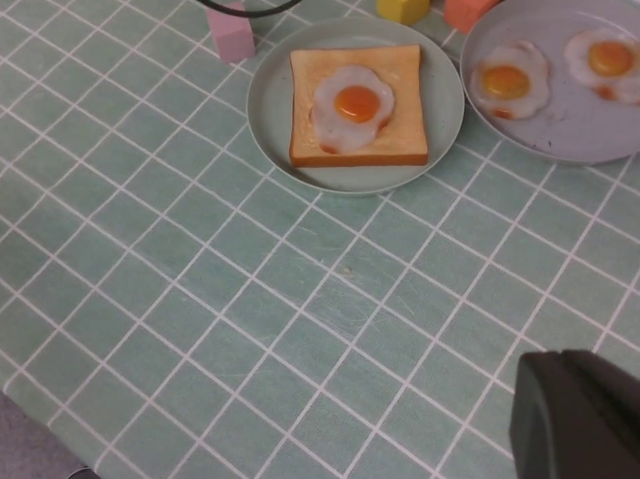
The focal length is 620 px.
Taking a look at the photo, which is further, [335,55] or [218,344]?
[335,55]

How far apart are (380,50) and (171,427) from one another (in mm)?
347

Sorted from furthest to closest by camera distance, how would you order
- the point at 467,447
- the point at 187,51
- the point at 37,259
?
1. the point at 187,51
2. the point at 37,259
3. the point at 467,447

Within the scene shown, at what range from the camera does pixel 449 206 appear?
51.1cm

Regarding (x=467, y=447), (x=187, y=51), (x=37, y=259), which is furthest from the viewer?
(x=187, y=51)

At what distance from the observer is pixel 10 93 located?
582 mm

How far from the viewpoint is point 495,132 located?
516 mm

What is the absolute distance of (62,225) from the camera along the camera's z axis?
1.698 ft

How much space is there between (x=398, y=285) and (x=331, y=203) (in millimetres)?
91

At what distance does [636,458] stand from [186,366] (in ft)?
1.340

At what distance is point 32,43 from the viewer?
23.98 inches

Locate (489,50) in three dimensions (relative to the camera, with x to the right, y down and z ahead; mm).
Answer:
(154, -172, 572)

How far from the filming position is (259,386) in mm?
451

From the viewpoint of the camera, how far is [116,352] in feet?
1.532

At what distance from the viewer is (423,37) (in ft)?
1.845

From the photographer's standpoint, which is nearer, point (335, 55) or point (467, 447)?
point (467, 447)

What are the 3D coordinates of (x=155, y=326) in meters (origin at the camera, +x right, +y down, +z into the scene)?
(-0.127, 0.067, 0.475)

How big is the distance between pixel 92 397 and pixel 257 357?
0.123 metres

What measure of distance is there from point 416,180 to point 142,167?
237mm

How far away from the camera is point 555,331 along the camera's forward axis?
18.18 inches

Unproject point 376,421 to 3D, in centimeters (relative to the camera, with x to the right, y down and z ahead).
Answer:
(4.0, 12.9, 43.7)

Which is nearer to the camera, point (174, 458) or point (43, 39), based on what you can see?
point (174, 458)

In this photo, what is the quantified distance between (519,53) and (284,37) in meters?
0.217
